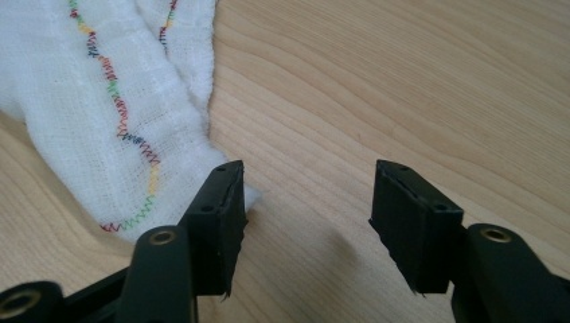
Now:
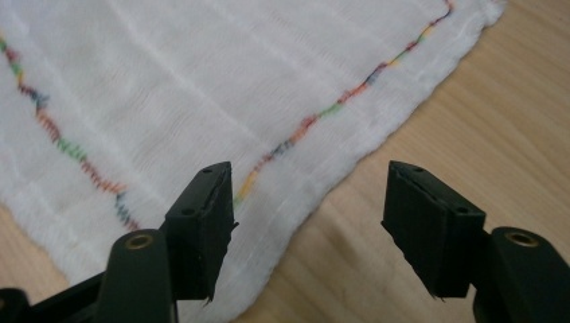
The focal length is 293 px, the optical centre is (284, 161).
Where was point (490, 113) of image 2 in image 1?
[452, 28]
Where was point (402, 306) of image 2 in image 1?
[406, 144]
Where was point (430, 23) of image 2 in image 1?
out of view
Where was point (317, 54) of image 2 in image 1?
out of view
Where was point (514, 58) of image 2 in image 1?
out of view
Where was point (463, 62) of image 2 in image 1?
out of view
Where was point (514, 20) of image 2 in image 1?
out of view
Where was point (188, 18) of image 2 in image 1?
out of view
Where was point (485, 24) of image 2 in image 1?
out of view
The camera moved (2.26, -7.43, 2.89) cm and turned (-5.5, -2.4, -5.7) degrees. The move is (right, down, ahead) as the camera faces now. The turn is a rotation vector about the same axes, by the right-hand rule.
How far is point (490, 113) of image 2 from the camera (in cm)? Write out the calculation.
In image 1: (452, 28)
Lens distortion: small
Without the rotation = (452, 28) rotated by (5.5, 2.4, 5.7) degrees = (492, 8)
Disparity in y = 8 - 113 = -105 px
Pixels from centre = 8 - 161 = -153 px
Depth = (focal length * move down - pixels from centre * move ahead) / disparity = (293 * (-7.43) - (-153) * 2.89) / (-105) = (-2176.99 - (-442.17)) / (-105) = -1734.82 / (-105) = 16.5 cm
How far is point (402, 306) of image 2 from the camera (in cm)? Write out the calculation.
In image 1: (406, 144)
Lens distortion: small
Without the rotation = (406, 144) rotated by (5.5, 2.4, 5.7) degrees = (424, 128)
Disparity in y = 128 - 306 = -178 px
Pixels from centre = 128 - 161 = -33 px
Depth = (focal length * move down - pixels from centre * move ahead) / disparity = (293 * (-7.43) - (-33) * 2.89) / (-178) = (-2176.99 - (-95.37)) / (-178) = -2081.62 / (-178) = 11.7 cm
